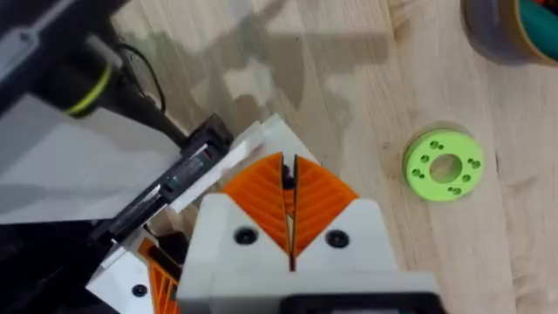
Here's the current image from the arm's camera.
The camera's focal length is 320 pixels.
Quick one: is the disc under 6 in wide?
yes
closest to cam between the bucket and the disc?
the bucket
